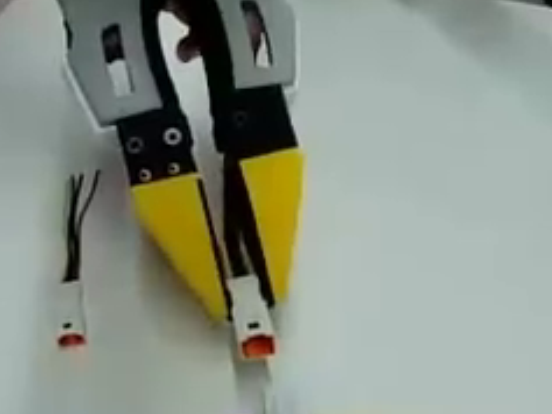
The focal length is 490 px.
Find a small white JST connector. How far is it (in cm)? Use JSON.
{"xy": [248, 305], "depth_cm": 15.5}
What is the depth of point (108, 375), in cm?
15.3
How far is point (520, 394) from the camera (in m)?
0.155
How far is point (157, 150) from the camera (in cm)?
15.0
